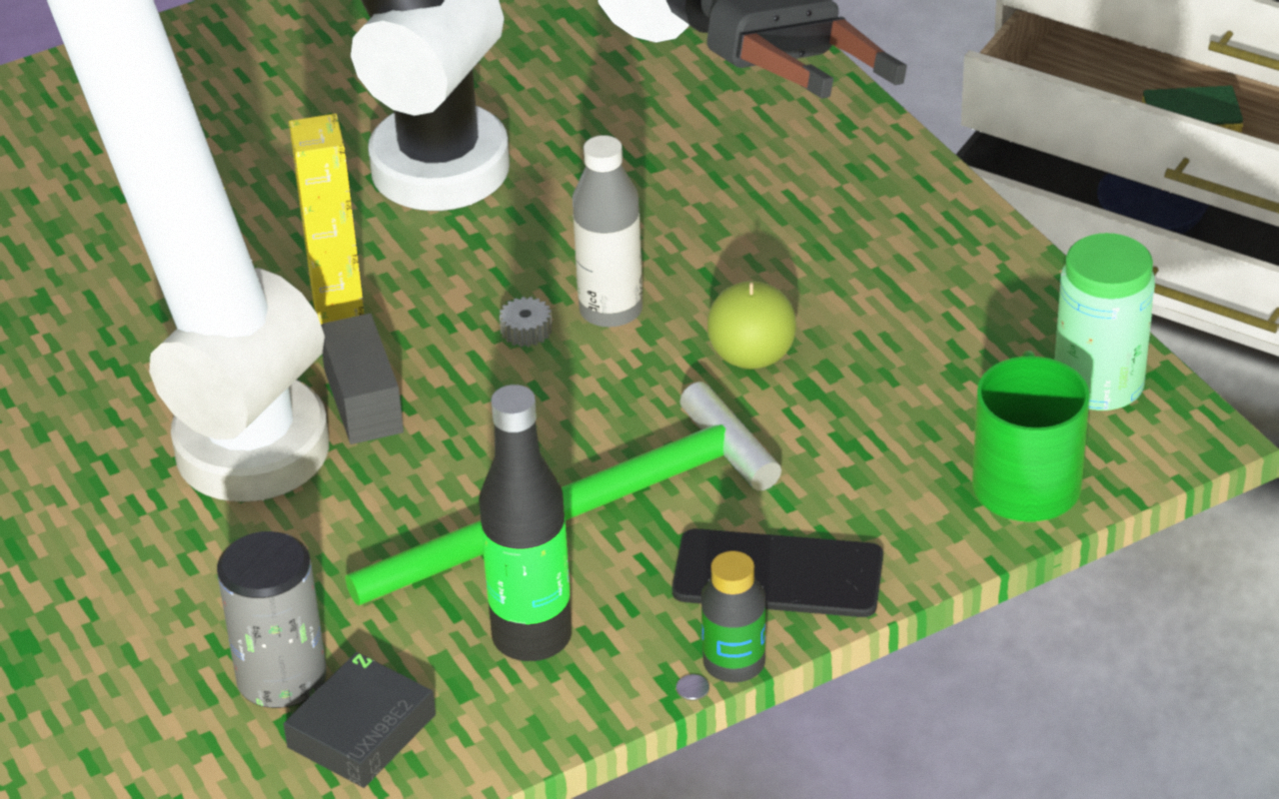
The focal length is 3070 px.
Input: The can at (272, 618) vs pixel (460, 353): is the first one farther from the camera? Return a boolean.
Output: false
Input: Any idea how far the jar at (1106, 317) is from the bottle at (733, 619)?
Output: 0.41 m
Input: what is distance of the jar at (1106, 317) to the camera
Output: 2.36 m
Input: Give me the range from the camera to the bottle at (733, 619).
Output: 2.18 m
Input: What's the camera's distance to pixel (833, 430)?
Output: 2.42 m
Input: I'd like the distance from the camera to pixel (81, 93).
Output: 2.79 m
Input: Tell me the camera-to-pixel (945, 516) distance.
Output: 2.34 m
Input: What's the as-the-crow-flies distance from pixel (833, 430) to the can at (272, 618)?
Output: 0.51 m
